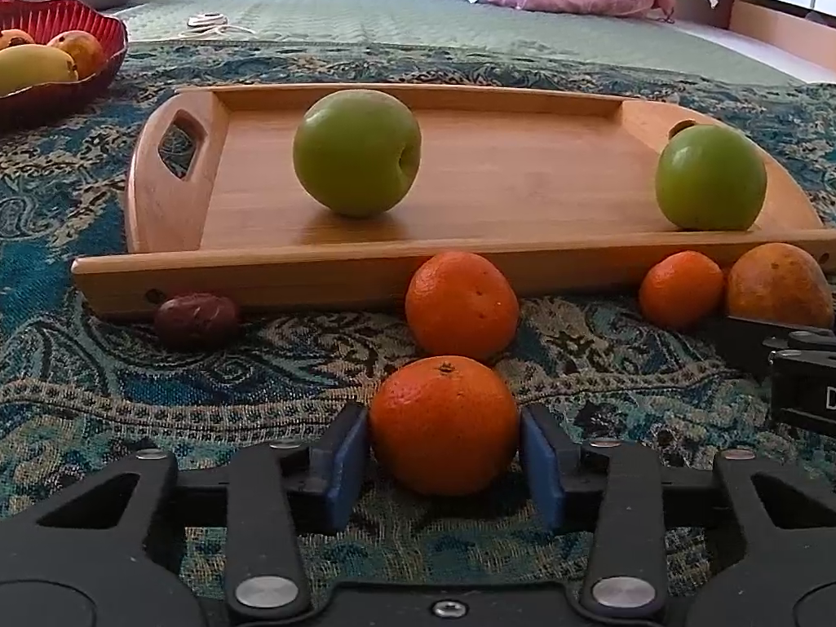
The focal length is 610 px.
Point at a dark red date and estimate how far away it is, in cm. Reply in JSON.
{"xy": [196, 320], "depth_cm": 19.1}
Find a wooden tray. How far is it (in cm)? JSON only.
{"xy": [518, 187], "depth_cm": 33.1}
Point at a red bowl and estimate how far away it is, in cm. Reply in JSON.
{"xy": [16, 61], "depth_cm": 38.0}
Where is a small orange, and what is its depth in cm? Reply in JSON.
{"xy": [444, 424], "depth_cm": 13.9}
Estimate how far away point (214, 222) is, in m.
0.263
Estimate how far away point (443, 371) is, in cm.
14.9
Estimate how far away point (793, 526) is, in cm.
7.7
